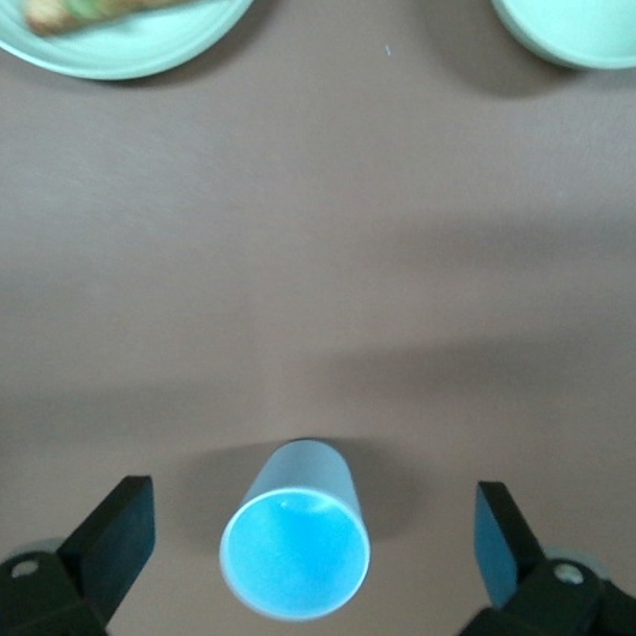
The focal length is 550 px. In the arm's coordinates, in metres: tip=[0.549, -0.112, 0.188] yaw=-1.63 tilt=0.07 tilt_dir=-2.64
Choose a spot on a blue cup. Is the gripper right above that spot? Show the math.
Blue cup: pixel (296, 549)
Spot straight below the gripper: (323, 358)
Gap right in the image ≈ -0.019 m
Gap up in the image ≈ -0.113 m
Image right, in the arm's axes = (cos(yaw), sin(yaw)) = (cos(-1.63), sin(-1.63)) = (-0.059, -0.998)
Image up, in the arm's axes = (-sin(yaw), cos(yaw)) = (0.998, -0.059)
Move = gap right × image right + gap up × image up = -0.019 × (-0.059, -0.998) + (-0.113) × (0.998, -0.059) = (-0.112, 0.026) m
New position = tip + move = (0.549, -0.112) + (-0.112, 0.026) = (0.437, -0.086) m
Length of the move = √((-0.112)² + 0.026²) = 0.115 m
Lined up (within 0.02 m)? 0.115 ≥ 0.02, so no
